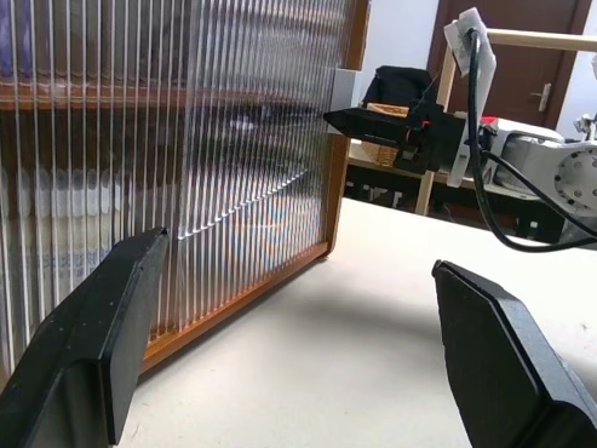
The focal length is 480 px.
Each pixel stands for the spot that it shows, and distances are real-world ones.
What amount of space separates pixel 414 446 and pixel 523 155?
0.229 metres

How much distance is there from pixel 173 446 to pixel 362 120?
286 millimetres

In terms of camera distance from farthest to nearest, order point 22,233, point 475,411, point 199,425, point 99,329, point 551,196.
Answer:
1. point 551,196
2. point 199,425
3. point 22,233
4. point 475,411
5. point 99,329

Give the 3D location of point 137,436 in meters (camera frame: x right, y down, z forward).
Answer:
(-0.087, 0.115, 0.252)

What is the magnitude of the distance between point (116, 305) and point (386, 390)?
0.282 meters

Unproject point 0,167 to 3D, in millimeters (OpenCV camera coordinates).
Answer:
(-117, -22, 181)

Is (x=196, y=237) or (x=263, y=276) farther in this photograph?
(x=263, y=276)

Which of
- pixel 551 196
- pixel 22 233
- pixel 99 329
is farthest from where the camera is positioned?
pixel 551 196

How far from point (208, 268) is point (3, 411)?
26.6cm

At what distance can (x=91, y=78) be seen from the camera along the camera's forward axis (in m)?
0.205

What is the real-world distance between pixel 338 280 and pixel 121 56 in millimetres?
311

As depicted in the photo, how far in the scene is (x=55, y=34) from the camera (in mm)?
186

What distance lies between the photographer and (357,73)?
1.383 ft

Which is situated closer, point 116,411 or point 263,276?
point 116,411

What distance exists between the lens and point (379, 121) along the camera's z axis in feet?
1.314

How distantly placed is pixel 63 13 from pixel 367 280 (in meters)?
0.363

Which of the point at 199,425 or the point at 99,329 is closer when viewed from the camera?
the point at 99,329

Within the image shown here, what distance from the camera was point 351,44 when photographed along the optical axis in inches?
16.76

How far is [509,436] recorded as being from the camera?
0.078m

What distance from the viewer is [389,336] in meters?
0.384

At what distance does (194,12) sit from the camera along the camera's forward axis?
0.249 meters

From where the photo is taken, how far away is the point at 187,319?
31.6 centimetres

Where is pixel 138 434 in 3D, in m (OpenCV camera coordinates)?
(-0.087, 0.114, 0.253)
